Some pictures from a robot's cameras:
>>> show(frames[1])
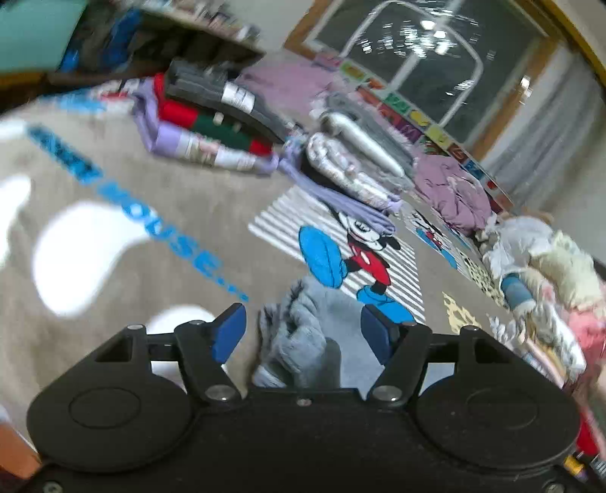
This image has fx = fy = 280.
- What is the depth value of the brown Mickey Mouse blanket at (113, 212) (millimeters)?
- Approximately 215 mm
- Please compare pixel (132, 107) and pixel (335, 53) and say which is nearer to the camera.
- Pixel (132, 107)
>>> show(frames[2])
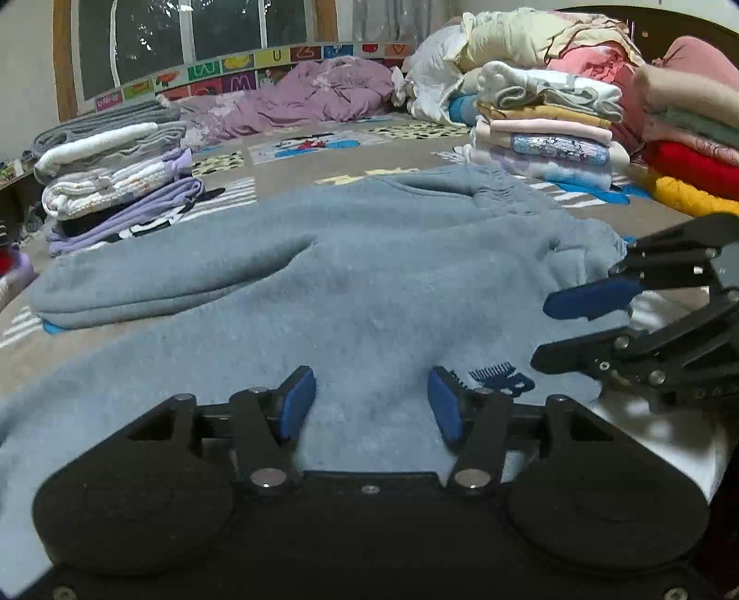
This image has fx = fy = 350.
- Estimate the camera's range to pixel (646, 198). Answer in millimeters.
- Approximately 359 mm
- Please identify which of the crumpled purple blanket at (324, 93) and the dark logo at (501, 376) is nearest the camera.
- The dark logo
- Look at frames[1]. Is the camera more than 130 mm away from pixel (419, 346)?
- No
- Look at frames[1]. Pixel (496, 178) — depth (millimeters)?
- Approximately 1586 mm
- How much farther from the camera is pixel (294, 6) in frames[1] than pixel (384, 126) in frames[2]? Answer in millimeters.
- 414 mm
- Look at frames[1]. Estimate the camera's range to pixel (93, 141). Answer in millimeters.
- Approximately 265 mm
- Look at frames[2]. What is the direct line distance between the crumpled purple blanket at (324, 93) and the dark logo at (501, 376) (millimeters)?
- Approximately 1478 mm
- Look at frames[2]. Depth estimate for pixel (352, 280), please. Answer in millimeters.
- Approximately 174 mm
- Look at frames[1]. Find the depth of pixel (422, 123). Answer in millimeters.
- Approximately 1562 mm
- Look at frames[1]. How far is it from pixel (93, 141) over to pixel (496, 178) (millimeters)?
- Approximately 2106 mm
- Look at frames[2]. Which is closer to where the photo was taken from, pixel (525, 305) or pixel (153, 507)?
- Pixel (153, 507)
